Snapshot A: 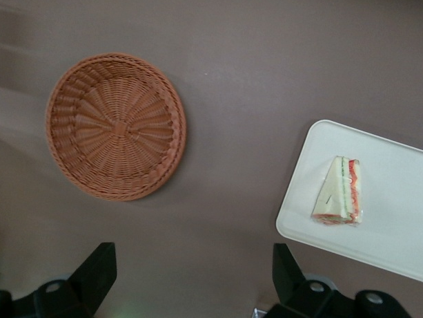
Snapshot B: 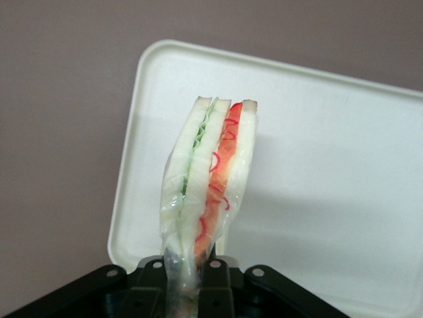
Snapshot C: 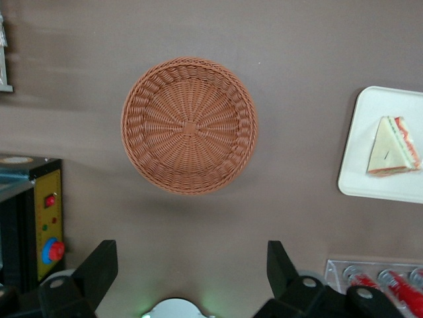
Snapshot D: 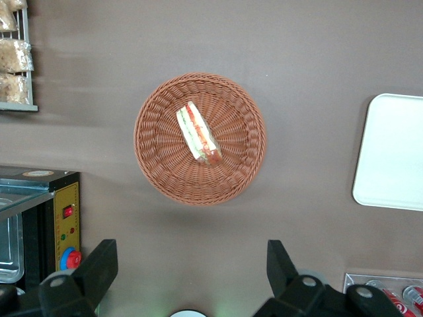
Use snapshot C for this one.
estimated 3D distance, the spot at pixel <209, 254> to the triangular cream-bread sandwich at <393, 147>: 51 cm
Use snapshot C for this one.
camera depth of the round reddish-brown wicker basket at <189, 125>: 59 cm
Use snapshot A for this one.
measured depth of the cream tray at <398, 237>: 56 cm
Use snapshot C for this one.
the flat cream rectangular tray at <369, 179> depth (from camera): 64 cm
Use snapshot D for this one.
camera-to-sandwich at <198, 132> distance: 51 cm
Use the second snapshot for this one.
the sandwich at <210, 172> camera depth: 17 cm
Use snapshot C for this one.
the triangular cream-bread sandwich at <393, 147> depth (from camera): 56 cm
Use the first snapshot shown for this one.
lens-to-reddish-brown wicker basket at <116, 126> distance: 58 cm
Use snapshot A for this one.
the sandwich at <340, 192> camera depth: 49 cm
